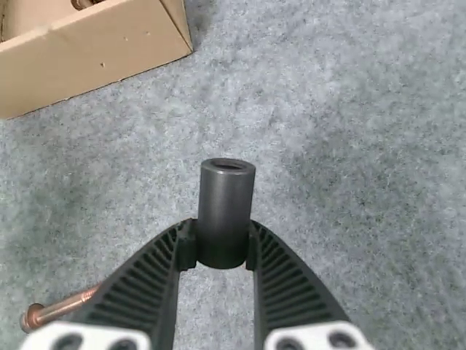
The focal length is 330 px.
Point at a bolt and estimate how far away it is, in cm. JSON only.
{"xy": [57, 309], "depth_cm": 22.4}
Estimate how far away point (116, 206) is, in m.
0.246
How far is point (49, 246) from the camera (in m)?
0.249
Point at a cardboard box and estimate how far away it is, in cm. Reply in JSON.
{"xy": [95, 50], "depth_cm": 24.0}
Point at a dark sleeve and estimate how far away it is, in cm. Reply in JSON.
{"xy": [225, 211], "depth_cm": 11.8}
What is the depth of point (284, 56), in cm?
24.8
